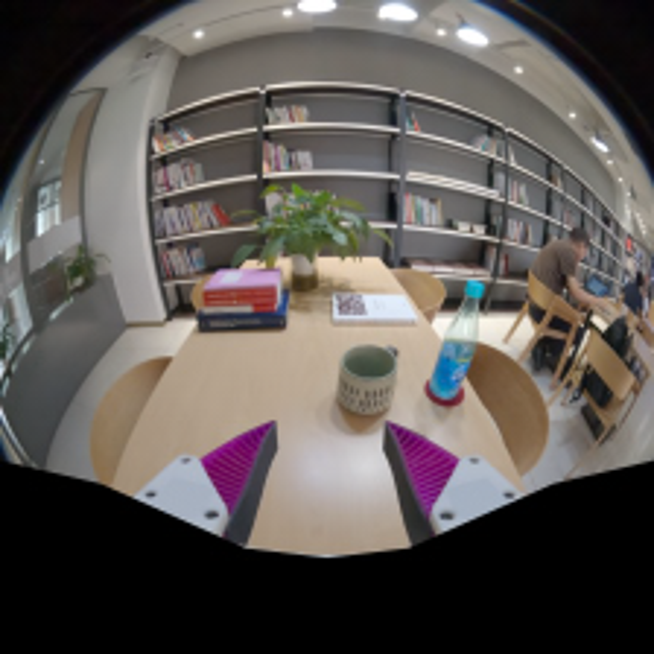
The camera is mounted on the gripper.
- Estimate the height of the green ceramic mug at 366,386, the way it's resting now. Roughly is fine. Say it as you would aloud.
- nine centimetres
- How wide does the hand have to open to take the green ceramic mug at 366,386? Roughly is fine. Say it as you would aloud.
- eight centimetres
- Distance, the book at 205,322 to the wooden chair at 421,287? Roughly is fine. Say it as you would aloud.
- ninety-two centimetres
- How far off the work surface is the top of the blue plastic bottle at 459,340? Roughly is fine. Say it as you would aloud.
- twenty-two centimetres
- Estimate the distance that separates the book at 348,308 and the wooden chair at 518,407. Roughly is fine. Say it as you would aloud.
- fifty-five centimetres
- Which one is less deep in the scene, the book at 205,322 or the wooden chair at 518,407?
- the wooden chair
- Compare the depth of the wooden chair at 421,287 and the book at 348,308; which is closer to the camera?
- the book
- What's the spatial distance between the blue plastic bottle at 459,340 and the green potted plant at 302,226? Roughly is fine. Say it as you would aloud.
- fifty-four centimetres
